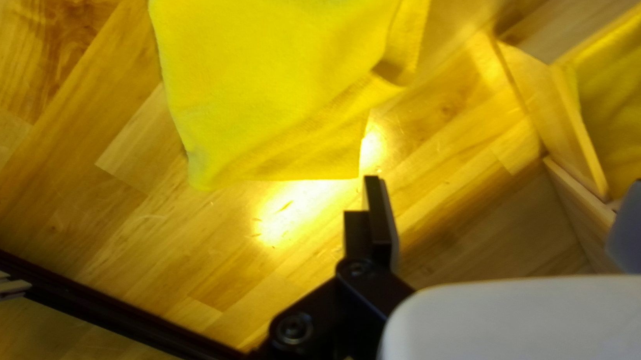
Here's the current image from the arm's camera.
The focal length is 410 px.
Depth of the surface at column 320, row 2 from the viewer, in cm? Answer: About 22.3 centimetres.
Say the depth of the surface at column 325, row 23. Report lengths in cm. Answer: About 22.7 centimetres.
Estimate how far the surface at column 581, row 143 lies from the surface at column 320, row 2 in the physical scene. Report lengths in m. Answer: About 0.192 metres.
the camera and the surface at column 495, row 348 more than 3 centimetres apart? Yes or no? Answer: Yes.
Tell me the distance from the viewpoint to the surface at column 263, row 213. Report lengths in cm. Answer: About 36.7 centimetres.
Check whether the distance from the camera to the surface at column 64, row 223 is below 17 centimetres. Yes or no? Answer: No.
